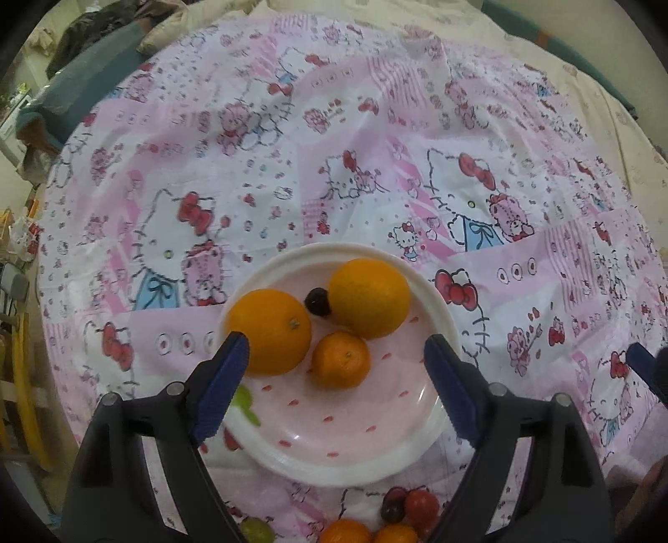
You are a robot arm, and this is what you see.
Q: What's the actual width across the small mandarin?
[1] 0.7 centimeters [2] 4.4 centimeters [3] 2.4 centimeters [4] 1.3 centimeters
A: [2]
Q: how far away is the pink-and-white bowl at column 375, row 411 from the dark cherry at column 317, row 302
[1] 3.6 centimeters [2] 10.3 centimeters [3] 17.6 centimeters [4] 6.1 centimeters
A: [2]
Q: distance from camera to the small mandarin?
[1] 11.6 centimeters [2] 17.5 centimeters [3] 26.4 centimeters [4] 40.0 centimeters
A: [2]
